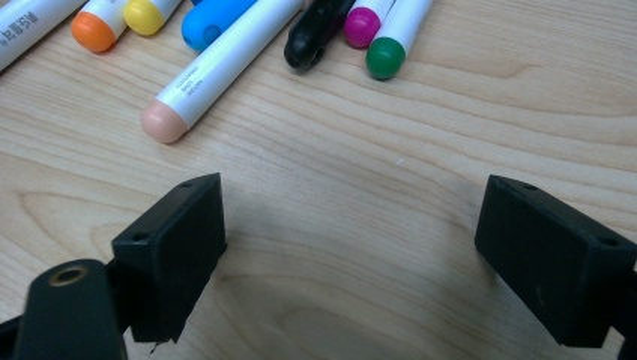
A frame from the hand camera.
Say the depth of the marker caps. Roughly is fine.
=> 0.12 m
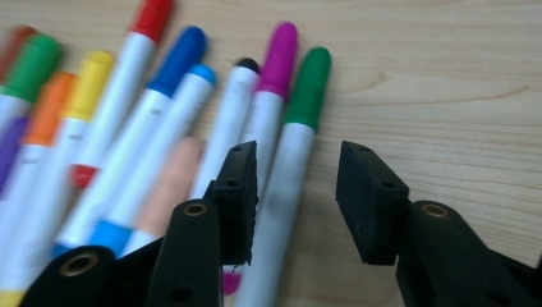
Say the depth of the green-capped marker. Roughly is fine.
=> 0.13 m
